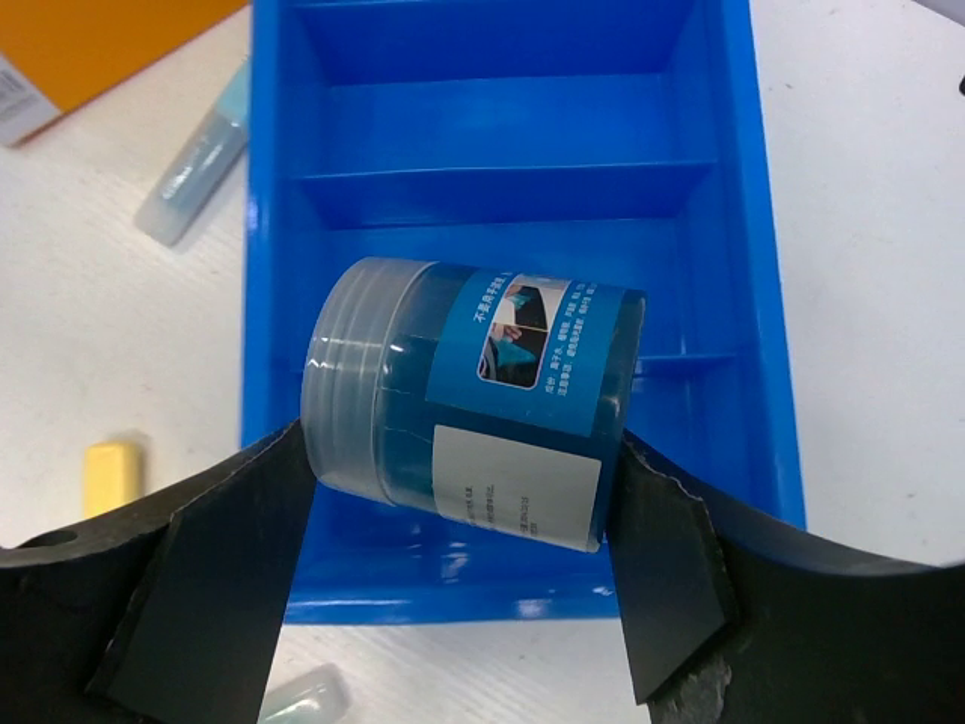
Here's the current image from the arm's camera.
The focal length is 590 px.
How far must I push the gripper forward so the fingertips line up with the yellow highlighter?
Answer:
5.9cm.
How far does the hand need to go straight ahead to be even with the blue plastic tray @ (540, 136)?
Answer:
21.2cm.
For this frame, decide whether the end effector is aligned with the blue plastic tray to within 3cm. Return a boolean.
Answer:
False
The gripper must shift which way to line up with the yellow highlighter, left or right?
Answer:
Left.
